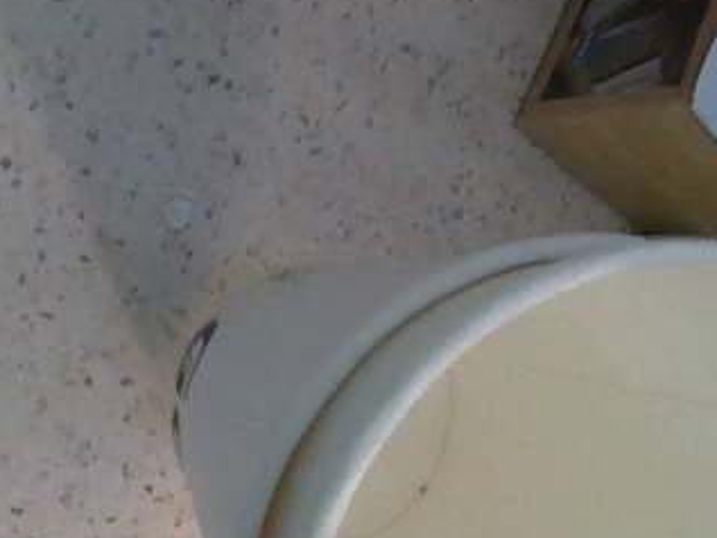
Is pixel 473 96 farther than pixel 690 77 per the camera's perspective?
Yes

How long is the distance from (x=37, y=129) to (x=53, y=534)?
9.0 centimetres

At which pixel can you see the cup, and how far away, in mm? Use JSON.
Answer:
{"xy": [577, 527], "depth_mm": 158}

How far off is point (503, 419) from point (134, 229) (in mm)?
91

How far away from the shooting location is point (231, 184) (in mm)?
211

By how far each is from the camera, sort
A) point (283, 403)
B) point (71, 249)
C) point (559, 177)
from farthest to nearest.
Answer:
point (559, 177) → point (71, 249) → point (283, 403)

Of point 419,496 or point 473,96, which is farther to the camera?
point 473,96

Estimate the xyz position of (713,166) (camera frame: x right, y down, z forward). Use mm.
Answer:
(88, -25, 230)

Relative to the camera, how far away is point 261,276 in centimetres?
21.7

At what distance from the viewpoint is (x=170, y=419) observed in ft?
0.67

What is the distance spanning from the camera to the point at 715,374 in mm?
130

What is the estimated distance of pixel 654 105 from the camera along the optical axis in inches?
8.67

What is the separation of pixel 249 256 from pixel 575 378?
0.294 ft

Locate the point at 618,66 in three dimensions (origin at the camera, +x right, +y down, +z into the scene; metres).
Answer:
(0.066, -0.051, 0.236)

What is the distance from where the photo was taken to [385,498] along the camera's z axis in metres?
0.19

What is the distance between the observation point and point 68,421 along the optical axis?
0.19 metres

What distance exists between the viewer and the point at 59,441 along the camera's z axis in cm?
19.0

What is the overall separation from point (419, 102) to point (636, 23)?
0.191 ft
